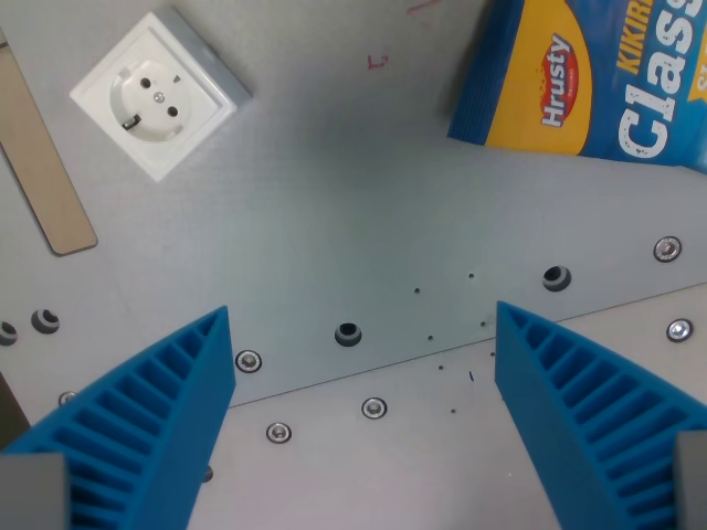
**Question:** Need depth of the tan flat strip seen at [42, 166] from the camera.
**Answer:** About 40.6 cm from the camera.

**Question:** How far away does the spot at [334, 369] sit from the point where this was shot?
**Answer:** Close to 46.9 cm.

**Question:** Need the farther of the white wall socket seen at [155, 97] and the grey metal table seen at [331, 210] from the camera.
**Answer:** That's the grey metal table.

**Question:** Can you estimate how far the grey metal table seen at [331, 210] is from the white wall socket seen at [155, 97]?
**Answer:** 12.4 cm

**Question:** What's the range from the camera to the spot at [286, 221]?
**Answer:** Looks like 42.4 cm.

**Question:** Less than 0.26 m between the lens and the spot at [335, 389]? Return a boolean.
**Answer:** False

